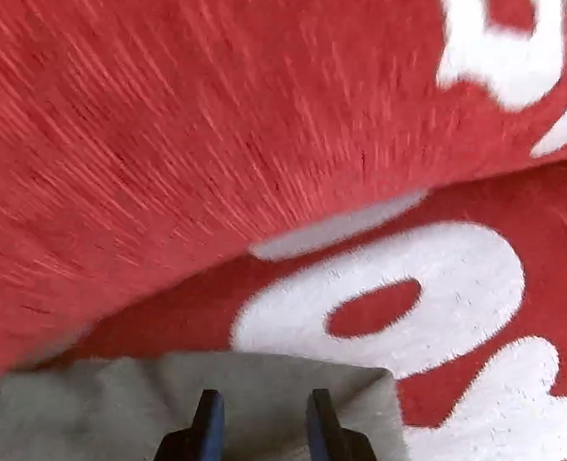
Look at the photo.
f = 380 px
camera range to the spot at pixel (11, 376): 14.7 cm
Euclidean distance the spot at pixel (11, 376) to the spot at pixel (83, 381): 4.9 cm
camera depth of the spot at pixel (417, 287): 14.8 cm
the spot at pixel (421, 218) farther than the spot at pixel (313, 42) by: 9.0 cm
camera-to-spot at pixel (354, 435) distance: 9.2 cm
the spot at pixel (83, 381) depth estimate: 14.3 cm
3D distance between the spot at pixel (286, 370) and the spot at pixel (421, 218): 8.7 cm
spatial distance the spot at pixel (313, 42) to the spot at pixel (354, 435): 9.7 cm
